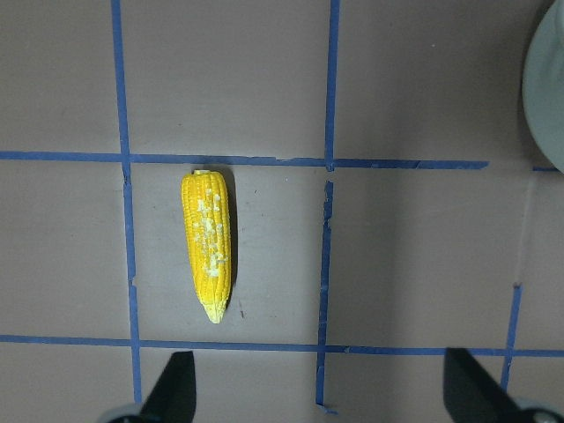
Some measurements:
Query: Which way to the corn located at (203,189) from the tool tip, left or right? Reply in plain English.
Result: Should be left.
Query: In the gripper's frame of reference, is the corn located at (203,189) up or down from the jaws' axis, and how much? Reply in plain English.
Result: Moving 5.1 cm up aligns it.
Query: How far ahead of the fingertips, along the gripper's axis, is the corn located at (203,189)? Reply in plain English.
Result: Around 28.4 cm forward.
